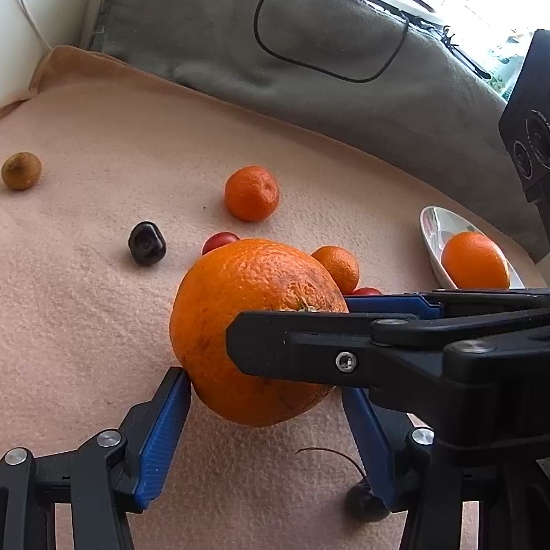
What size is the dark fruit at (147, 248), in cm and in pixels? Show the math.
Real size ≈ 2.4 cm
Endpoints: (139, 222), (153, 264)
Apparent size = √((153 - 139)² + (264 - 222)²) = 44 px
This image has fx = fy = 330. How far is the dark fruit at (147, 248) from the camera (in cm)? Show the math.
Depth = focal length × real size / apparent size = 330 × 2.4 / 44 = 18.0 cm
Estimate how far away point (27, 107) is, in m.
0.23
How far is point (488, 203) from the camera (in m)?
0.43
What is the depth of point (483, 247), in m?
0.25
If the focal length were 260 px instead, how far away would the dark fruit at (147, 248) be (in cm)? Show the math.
Depth = focal length × real size / apparent size = 260 × 2.4 / 44 = 14.2 cm
